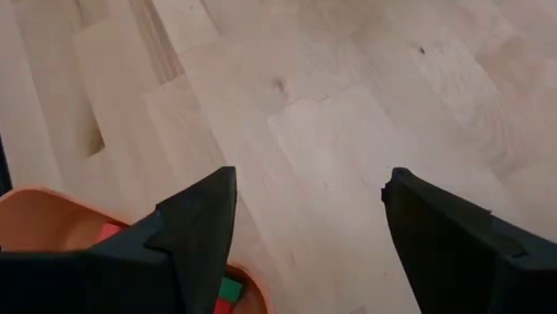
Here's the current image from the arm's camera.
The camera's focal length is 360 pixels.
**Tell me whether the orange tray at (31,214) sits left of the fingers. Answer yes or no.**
yes

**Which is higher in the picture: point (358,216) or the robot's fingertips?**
the robot's fingertips

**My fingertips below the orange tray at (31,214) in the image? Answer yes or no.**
no

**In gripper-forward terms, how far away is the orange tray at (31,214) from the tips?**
approximately 11.9 centimetres

